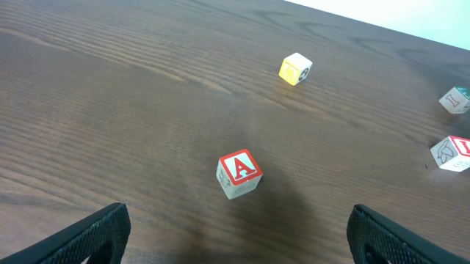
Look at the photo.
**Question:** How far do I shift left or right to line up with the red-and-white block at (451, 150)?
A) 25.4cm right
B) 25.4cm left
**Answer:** A

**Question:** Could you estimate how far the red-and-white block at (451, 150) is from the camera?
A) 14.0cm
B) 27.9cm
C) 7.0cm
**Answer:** B

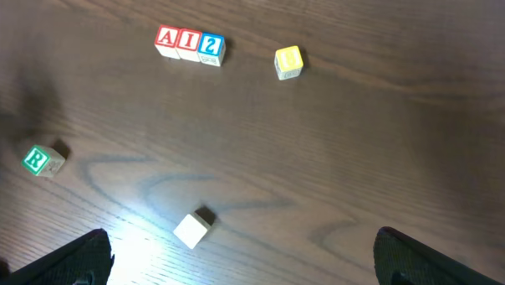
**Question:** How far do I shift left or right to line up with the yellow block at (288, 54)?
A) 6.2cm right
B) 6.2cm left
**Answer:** A

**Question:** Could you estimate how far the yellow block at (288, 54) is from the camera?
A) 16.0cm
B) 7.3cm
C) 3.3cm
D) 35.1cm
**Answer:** D

